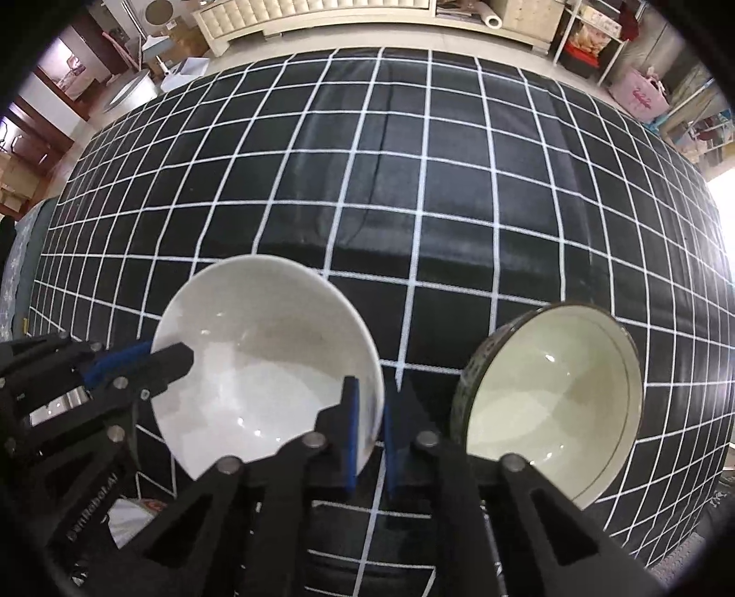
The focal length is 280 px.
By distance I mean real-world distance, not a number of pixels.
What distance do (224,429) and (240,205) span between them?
0.135 m

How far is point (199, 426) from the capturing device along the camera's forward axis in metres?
0.110

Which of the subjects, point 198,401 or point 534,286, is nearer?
point 198,401

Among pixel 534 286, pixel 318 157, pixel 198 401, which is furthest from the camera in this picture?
pixel 318 157

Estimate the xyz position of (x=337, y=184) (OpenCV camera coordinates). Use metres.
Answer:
(-0.018, -0.077, 0.156)

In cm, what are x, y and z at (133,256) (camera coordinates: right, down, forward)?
(-18.7, -4.4, 16.3)

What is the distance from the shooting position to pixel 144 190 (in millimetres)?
175

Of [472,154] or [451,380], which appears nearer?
[451,380]

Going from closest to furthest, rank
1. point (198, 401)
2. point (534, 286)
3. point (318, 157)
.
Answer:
point (198, 401), point (534, 286), point (318, 157)

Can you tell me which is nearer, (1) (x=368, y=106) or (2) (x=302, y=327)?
(2) (x=302, y=327)

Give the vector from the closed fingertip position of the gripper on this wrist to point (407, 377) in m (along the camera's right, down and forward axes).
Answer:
(0.018, -0.004, 0.006)

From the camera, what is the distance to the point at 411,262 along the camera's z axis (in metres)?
0.145

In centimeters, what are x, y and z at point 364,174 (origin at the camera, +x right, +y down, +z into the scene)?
(-0.2, -8.4, 15.6)

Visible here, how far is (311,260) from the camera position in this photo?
0.149m

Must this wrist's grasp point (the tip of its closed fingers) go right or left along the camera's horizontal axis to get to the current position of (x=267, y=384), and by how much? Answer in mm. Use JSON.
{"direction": "left", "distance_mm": 51}

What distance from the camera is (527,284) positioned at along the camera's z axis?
138mm

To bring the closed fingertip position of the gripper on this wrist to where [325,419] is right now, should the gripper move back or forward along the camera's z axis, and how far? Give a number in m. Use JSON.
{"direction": "back", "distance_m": 0.047}

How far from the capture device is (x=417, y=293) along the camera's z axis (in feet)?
0.464

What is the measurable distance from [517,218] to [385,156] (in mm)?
90

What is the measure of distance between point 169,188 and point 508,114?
279 millimetres

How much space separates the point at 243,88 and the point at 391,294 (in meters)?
0.251

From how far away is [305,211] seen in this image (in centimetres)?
15.4

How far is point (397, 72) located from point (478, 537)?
0.933 feet

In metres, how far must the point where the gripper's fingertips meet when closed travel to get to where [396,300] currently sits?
0.046

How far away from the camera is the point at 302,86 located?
17.9cm

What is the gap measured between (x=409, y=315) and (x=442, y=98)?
0.173 m

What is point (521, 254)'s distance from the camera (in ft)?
0.463
